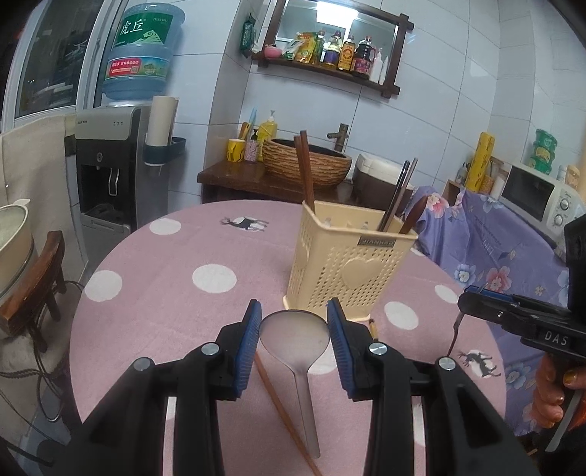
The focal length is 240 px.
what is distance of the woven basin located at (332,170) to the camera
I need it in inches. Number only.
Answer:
33.6
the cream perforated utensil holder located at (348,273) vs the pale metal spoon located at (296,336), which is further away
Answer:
cream perforated utensil holder
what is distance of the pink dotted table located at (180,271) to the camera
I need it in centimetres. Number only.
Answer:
34.2
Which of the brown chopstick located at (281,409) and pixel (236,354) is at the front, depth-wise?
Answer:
pixel (236,354)
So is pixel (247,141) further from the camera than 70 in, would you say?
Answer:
No
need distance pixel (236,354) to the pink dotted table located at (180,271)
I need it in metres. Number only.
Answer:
0.308
